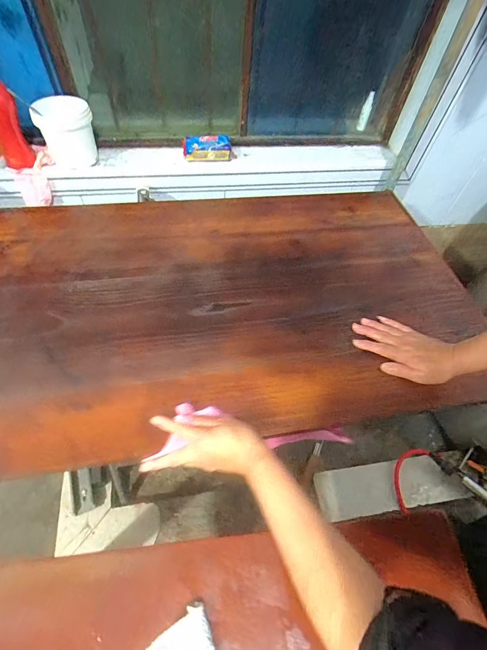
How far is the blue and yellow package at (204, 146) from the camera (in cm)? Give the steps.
Opposite edges: (182, 148), (231, 148)
True span: about 13.8 cm
Span in the image = 231 - 182 = 49 px
Focal length: about 320 px
Depth = focal length * true span / span in the image = 320 * 13.8 / 49 = 90.1 cm
